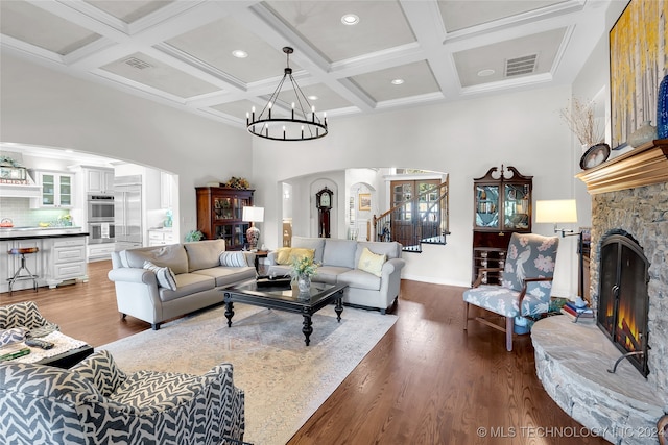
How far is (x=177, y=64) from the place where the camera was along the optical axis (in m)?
4.50

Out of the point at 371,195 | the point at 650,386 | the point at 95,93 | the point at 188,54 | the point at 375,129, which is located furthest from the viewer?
the point at 371,195

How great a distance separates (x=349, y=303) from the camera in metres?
4.82

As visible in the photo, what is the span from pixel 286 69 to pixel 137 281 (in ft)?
10.6

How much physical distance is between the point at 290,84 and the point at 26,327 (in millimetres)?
4489

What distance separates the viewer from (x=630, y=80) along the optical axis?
8.61 ft

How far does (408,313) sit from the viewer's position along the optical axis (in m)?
4.60

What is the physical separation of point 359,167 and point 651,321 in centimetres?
554

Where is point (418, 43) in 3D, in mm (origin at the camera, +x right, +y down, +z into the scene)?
(1039, -2220, 4020)

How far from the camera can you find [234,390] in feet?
5.98

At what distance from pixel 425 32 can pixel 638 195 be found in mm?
2653

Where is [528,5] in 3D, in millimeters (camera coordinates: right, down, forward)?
(2010, -2241, 3355)

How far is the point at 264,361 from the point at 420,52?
4.06 meters

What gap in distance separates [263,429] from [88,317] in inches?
142

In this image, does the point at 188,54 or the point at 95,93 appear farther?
the point at 95,93

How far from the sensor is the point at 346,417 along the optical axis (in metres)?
2.31

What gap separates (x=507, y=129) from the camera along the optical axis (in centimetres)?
567

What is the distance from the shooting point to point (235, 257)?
5.36m

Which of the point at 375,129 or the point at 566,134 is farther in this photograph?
the point at 375,129

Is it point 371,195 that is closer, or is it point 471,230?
point 471,230

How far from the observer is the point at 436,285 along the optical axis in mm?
6262

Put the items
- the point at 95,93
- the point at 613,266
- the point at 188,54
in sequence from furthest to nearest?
the point at 95,93, the point at 188,54, the point at 613,266

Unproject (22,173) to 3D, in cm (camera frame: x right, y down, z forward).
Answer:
(-708, -111, 738)
